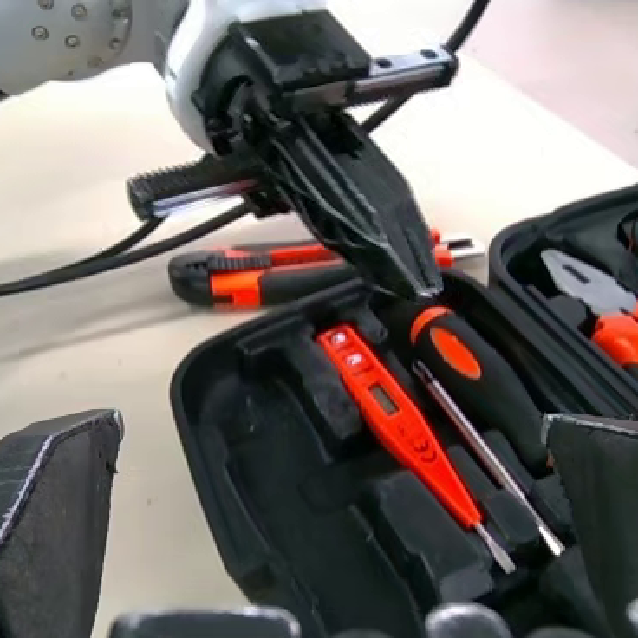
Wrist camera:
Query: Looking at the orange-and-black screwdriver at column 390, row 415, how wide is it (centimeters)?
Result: That'd be about 1.6cm.
